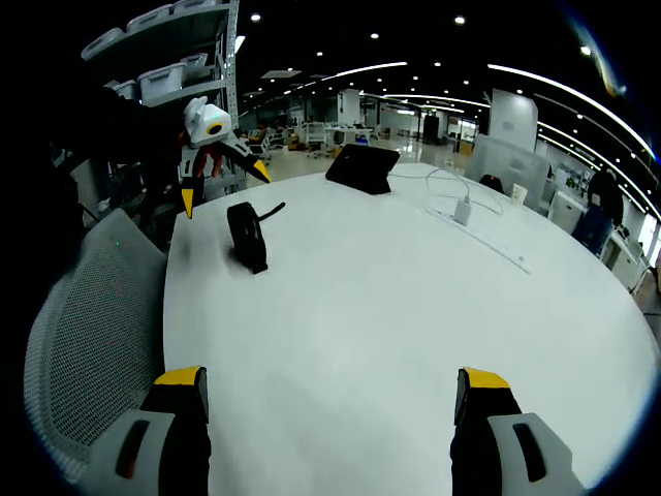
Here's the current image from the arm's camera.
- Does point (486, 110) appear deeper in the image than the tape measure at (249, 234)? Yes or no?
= yes
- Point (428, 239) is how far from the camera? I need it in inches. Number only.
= 15.3
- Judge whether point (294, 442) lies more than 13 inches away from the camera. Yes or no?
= no
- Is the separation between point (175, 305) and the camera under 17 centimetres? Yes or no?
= no
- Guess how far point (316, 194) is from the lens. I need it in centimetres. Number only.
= 55.8
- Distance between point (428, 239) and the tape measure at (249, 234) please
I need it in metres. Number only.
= 0.316
